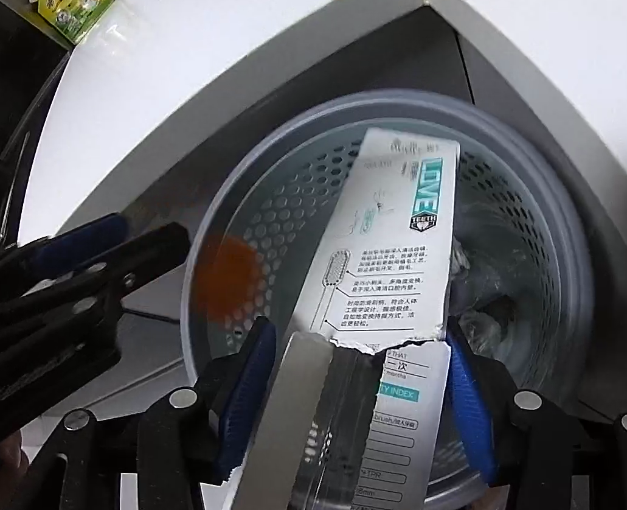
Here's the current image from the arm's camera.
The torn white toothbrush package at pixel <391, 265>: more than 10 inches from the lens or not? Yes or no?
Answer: no
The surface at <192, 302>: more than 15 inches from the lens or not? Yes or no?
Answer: no
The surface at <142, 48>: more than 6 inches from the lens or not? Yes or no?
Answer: yes
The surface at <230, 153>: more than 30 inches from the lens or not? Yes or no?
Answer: no
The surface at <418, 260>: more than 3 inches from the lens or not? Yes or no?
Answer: yes
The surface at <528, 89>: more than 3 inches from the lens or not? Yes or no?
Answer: yes
